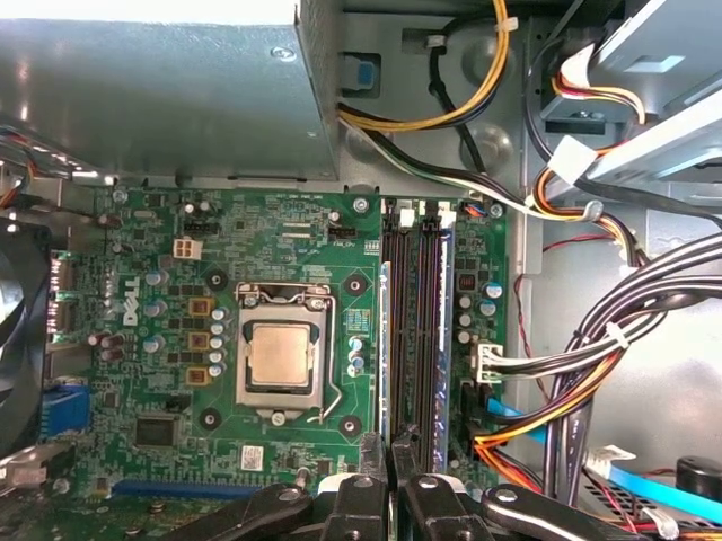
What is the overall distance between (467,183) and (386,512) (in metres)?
0.18

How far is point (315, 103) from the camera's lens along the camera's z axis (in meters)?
0.15

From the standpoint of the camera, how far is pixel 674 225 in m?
0.21

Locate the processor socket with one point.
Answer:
[279, 355]

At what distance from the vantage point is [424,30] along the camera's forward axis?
25.5 centimetres

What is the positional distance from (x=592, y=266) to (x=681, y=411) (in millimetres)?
101

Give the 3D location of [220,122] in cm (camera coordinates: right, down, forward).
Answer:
(-5.2, -5.8, 16.8)

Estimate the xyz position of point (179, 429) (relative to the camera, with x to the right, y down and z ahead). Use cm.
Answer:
(-9.7, 8.3, 24.0)

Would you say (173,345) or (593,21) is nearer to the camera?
(593,21)

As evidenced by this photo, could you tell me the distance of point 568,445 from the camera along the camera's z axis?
186 mm

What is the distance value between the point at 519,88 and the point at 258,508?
0.25m

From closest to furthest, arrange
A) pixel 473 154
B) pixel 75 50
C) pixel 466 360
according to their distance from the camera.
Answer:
pixel 75 50 → pixel 466 360 → pixel 473 154

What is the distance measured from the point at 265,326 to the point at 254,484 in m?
0.09

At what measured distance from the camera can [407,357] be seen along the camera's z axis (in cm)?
23.4

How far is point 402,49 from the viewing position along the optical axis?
25.6cm

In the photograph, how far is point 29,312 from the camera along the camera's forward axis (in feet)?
0.62

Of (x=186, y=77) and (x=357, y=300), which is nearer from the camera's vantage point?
(x=186, y=77)

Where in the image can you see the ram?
(386, 351)

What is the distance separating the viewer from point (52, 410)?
21.5cm
